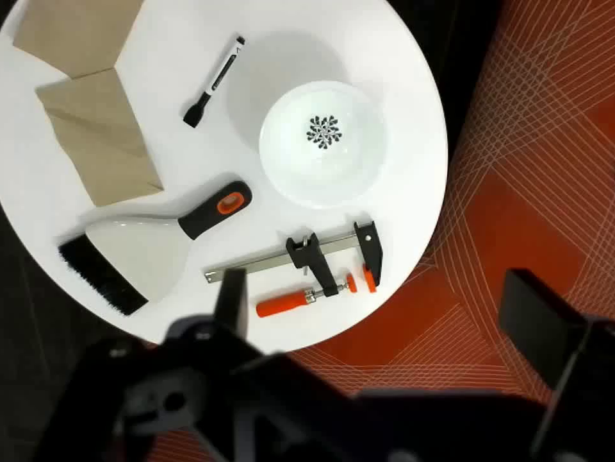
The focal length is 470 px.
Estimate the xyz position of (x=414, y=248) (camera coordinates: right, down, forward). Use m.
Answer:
(0.148, 0.025, 0.660)

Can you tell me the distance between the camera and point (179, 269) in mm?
646

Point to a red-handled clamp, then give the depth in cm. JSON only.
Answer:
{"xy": [312, 260], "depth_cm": 64.6}

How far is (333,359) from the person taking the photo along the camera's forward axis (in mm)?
1123

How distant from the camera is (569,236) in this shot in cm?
96.4

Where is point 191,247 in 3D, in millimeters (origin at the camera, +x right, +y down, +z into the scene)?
(-158, 22, 630)

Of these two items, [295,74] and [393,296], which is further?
[393,296]

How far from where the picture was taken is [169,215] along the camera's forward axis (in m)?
0.635

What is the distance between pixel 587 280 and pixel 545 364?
3.351ft

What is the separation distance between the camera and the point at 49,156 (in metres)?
0.594

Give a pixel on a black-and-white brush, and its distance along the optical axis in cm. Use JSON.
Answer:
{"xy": [146, 254], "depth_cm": 63.4}

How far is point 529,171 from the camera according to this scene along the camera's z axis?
90.0cm

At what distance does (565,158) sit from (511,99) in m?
0.151

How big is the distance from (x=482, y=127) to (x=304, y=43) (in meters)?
0.497

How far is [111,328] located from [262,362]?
1.732 meters

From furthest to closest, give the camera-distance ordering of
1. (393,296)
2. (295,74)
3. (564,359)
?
(393,296)
(295,74)
(564,359)

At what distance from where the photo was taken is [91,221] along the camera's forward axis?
2.099 ft

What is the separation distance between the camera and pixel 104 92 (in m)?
0.553
